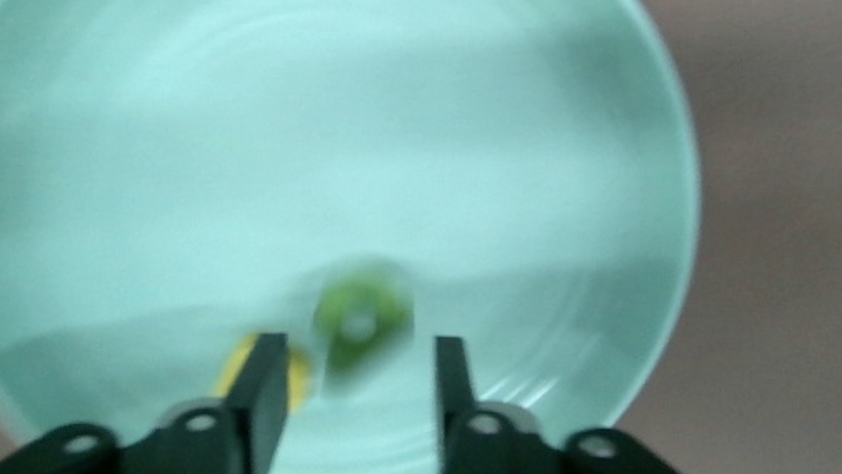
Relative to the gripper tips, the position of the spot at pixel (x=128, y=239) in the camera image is higher.
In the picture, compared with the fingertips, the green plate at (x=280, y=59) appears higher.
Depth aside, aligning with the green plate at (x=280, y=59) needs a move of 0.023 metres left and 0.080 metres up.
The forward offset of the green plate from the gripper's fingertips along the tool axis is 0.020 metres.
